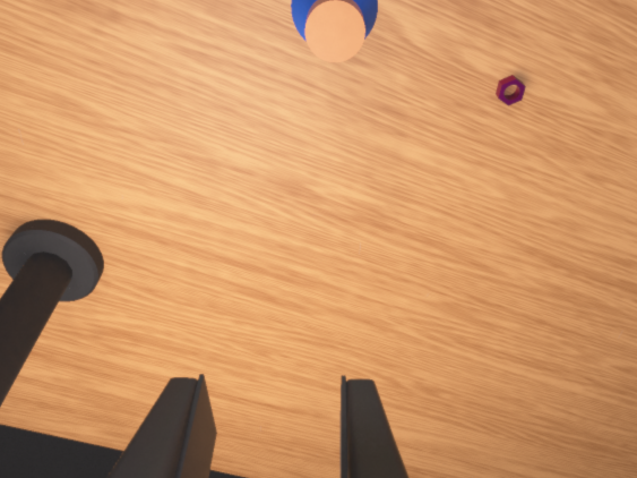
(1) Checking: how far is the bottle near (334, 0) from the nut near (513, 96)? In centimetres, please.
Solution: Roughly 23.2 cm
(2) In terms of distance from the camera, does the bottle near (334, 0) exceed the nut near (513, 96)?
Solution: Nope
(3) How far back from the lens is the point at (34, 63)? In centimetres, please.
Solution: Roughly 44.4 cm
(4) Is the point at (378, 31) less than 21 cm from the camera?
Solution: Nope
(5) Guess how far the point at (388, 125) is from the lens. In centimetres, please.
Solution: Roughly 46.9 cm
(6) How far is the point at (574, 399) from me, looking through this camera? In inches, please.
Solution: Roughly 26.7 in
